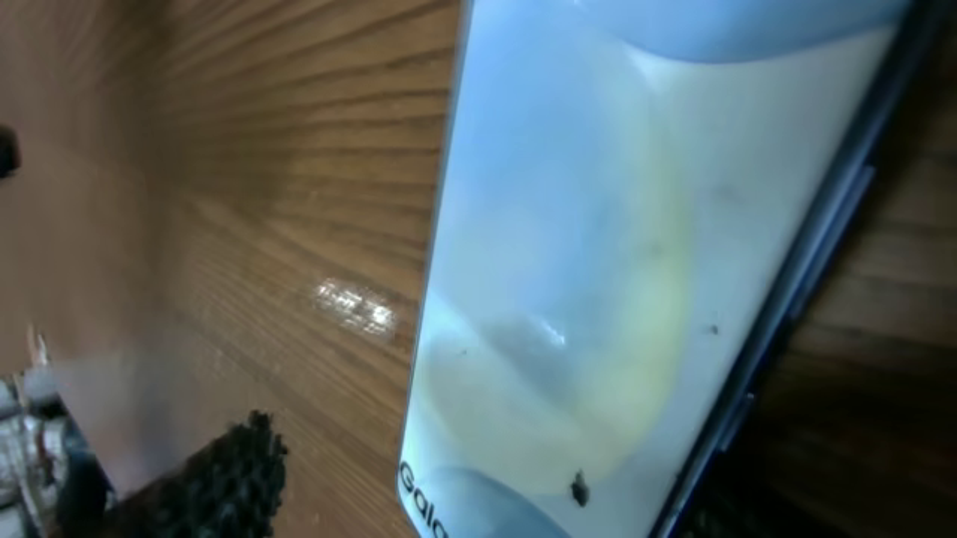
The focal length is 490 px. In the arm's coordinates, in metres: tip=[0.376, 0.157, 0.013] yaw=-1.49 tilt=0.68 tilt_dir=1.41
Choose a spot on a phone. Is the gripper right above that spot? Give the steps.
Phone: at (666, 124)
Going straight down, the gripper lands at: (520, 408)
Offset right in the picture ≈ 0.026 m
Offset up in the picture ≈ 0.060 m
Picture right, in the arm's axes = (cos(yaw), sin(yaw)) = (cos(-1.49), sin(-1.49)) = (0.081, -0.997)
Picture up, in the arm's axes = (-sin(yaw), cos(yaw)) = (0.997, 0.081)
Move = offset right * picture right + offset up * picture up = 0.026 * (0.081, -0.997) + 0.060 * (0.997, 0.081) = (0.062, -0.021) m
Target = tip + move = (0.376, 0.157) + (0.062, -0.021) = (0.438, 0.136) m
Distance to move = sqrt(0.062^2 + (-0.021)^2) = 0.065 m
Lined up (within 0.02 m)? 0.065 >= 0.02, so no
